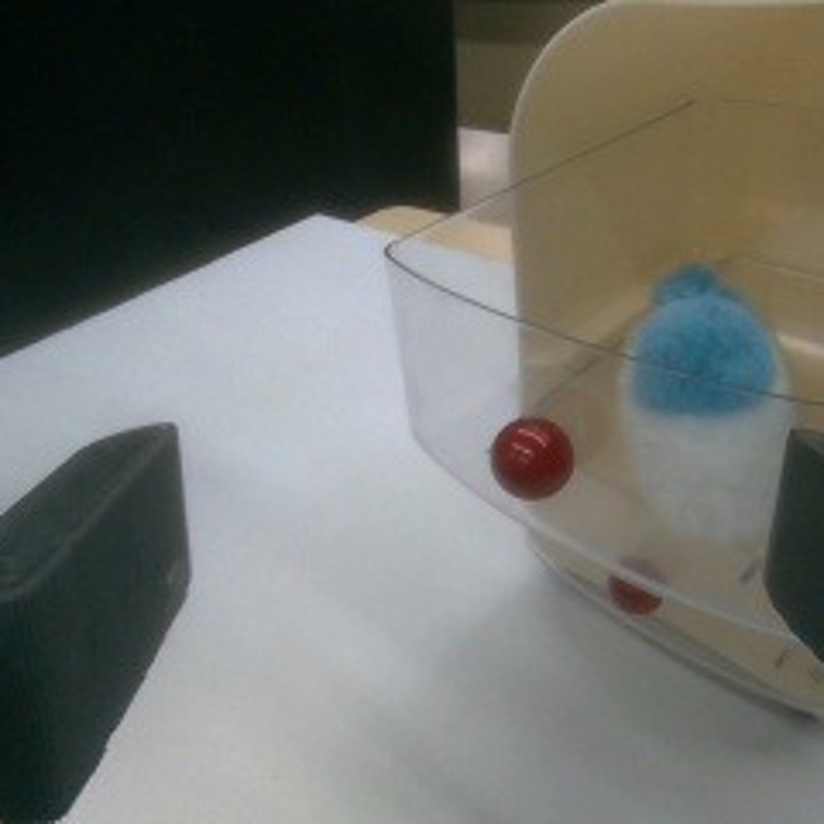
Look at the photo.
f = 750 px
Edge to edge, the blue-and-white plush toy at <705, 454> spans 2.8 centimeters.
